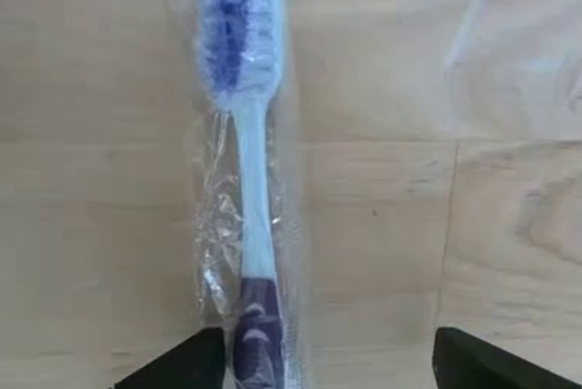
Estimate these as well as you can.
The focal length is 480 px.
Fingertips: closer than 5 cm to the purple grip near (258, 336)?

yes

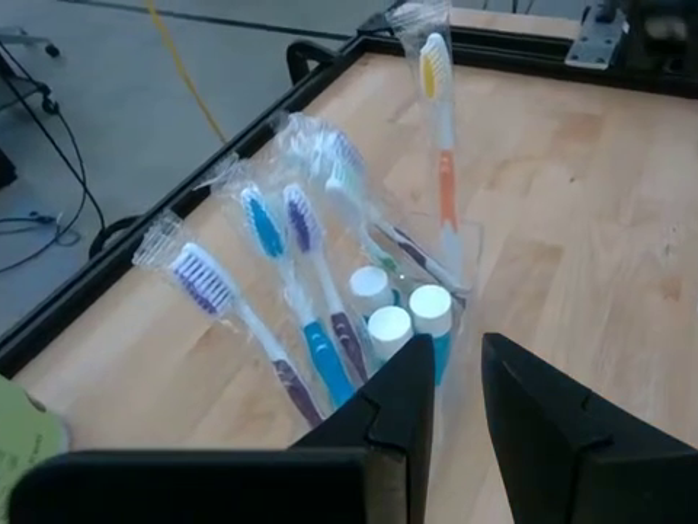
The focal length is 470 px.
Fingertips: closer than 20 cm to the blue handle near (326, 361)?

yes

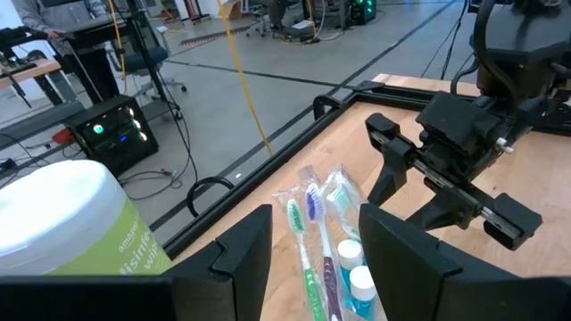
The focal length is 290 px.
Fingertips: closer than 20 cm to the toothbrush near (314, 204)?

yes

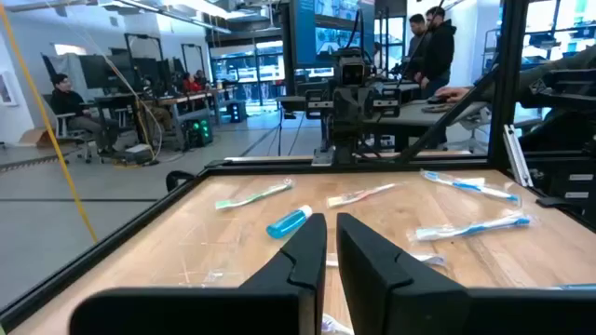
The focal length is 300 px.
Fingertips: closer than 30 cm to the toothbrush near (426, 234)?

no

